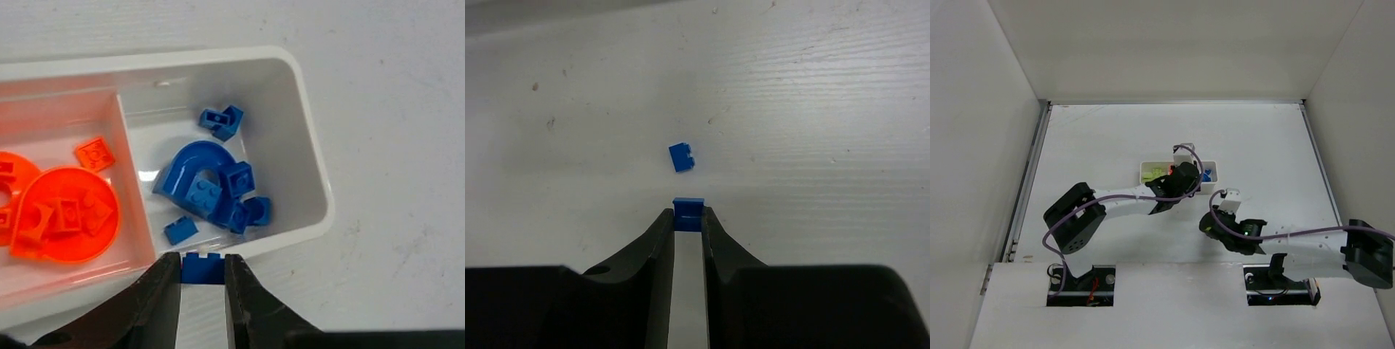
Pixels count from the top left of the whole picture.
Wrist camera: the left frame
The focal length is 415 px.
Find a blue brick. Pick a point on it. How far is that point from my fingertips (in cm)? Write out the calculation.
Where the fingertips would meet: pixel (208, 262), depth ≈ 14.9 cm
Blue brick: pixel (202, 268), depth ≈ 15.9 cm
Forward = object depth − fingertip depth = 15.9 − 14.9 = 1.0 cm
Right of the fingertips ≈ -0.3 cm
Down from the fingertips ≈ 0.3 cm
Distance = √(forward² + right² + down²) = √(1.0² + (-0.3)² + 0.3²) = 1.1 cm
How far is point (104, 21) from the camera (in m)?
0.241
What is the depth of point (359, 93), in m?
0.306
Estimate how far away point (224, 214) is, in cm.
23.6
